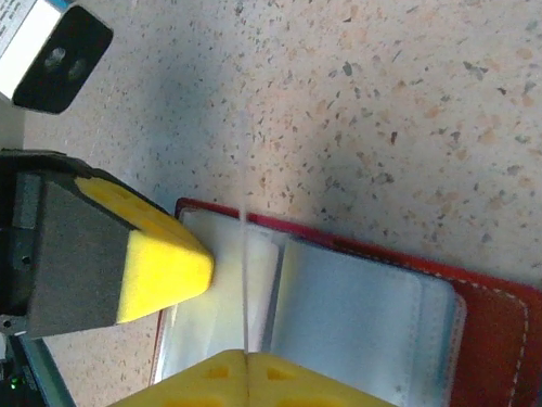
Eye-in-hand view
Question: Quick one: the point at column 359, row 358 nearer the lens than the point at column 149, row 135? True or false?
Answer: true

Question: What's the camera's distance to the point at column 459, row 153 (inches)? Tell me briefly.
Answer: Somewhere near 4.3 in.

Question: Is the gap between the camera and the point at column 151, row 64 smaller than 20 in? True or false?
Answer: true

